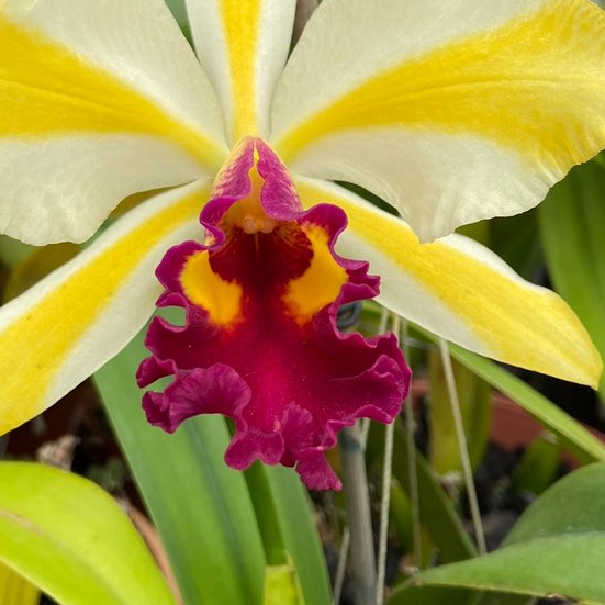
Prompt: What gripper opening do I need for the magenta orchid lip @ (269, 326)? In inches, please. Format: JSON
Response: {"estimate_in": 1.7}

Prompt: From this vantage point, how far off is the white and yellow petal @ (455, 82)? In inches, please. Format: JSON
Response: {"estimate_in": 8.0}

Prompt: Need to know the nearer one: the white support wire @ (463, 447) or the glossy green leaf @ (25, 529). Format: JSON
Response: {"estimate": "glossy green leaf"}

Prompt: How far does the magenta orchid lip @ (269, 326) lie from the point of view of this shot? In inches, please. Format: JSON
Response: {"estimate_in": 8.3}

